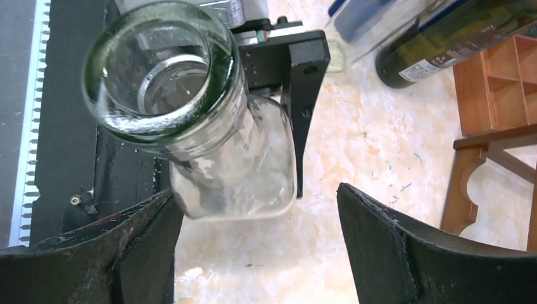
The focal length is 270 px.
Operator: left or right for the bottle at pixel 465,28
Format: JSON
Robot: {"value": "right"}
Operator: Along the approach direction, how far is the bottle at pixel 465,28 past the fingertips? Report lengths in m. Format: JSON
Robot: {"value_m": 0.214}
